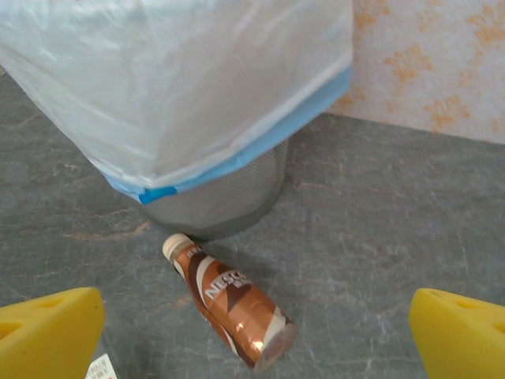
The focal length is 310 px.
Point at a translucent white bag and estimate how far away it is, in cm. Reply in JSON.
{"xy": [170, 91], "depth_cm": 16.6}
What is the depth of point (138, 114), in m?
0.17
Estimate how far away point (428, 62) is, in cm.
39.6
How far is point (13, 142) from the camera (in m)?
0.49
